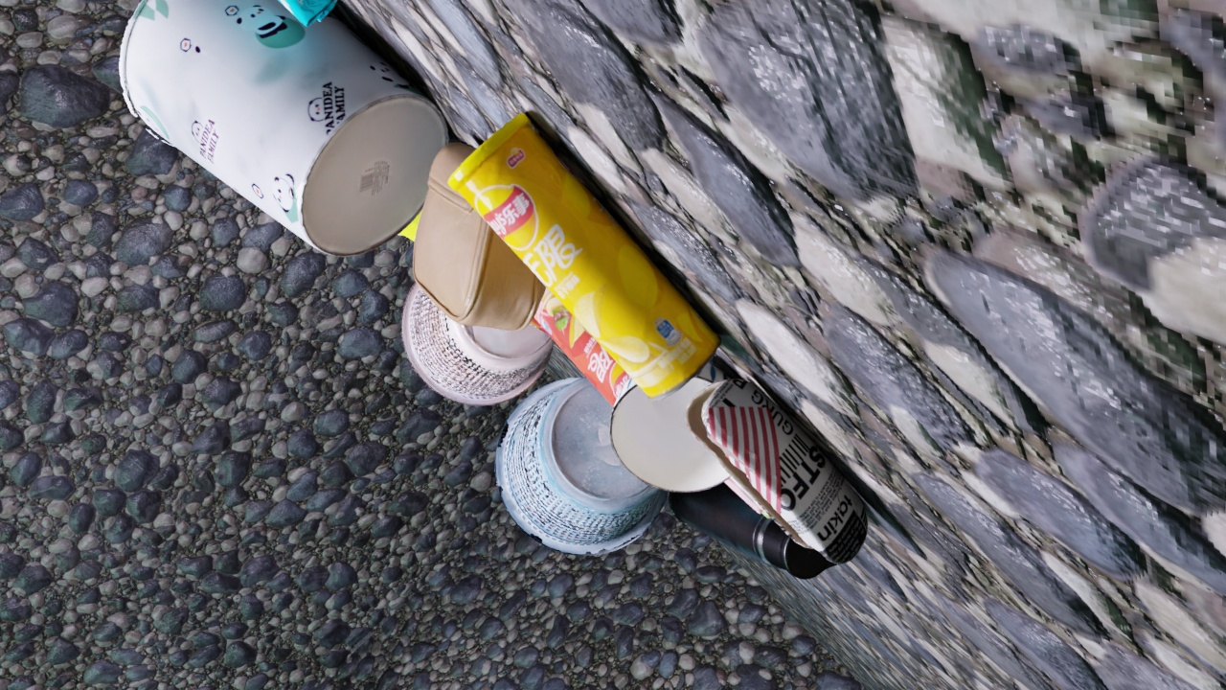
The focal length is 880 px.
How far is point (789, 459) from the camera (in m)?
0.637
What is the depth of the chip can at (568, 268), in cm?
62.0
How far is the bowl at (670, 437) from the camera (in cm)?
74.0
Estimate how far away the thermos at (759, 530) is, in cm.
99.3
